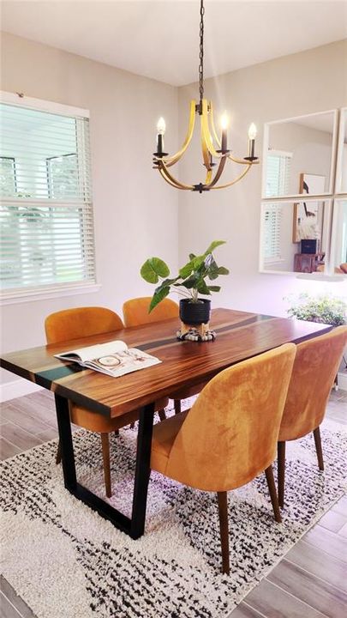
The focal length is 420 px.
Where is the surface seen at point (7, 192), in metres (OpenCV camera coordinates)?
(-1.22, -0.86, 3.13)

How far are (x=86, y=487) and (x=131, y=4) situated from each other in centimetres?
282

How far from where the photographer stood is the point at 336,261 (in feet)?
11.0

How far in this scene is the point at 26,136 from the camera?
10.5 feet

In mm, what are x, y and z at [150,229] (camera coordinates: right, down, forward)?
(-229, -786, 4215)

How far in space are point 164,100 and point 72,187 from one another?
1409 mm

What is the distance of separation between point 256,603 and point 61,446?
3.73 ft

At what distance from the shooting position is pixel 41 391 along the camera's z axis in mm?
3514

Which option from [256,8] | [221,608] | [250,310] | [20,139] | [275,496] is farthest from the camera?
[250,310]

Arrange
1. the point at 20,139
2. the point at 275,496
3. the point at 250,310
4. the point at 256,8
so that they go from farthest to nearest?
1. the point at 250,310
2. the point at 20,139
3. the point at 256,8
4. the point at 275,496

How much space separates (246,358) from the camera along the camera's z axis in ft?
6.24

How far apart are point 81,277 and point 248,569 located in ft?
8.77

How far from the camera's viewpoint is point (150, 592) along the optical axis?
1.55m

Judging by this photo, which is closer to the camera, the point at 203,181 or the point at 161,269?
the point at 161,269

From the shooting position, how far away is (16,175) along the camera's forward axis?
3168 mm

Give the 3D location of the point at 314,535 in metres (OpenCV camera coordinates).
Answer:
(0.61, 0.98, 1.85)

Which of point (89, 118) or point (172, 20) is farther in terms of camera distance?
point (89, 118)

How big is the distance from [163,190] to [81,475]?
291cm

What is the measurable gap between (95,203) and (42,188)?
1.64 feet

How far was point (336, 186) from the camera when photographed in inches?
128

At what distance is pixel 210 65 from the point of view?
364 cm

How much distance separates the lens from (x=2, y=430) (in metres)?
2.82
